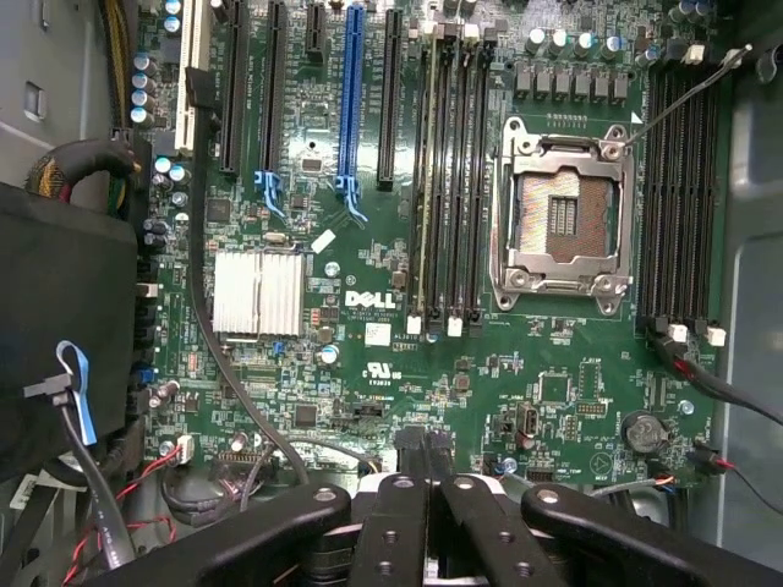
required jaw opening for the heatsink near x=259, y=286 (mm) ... 45
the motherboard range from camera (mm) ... 254
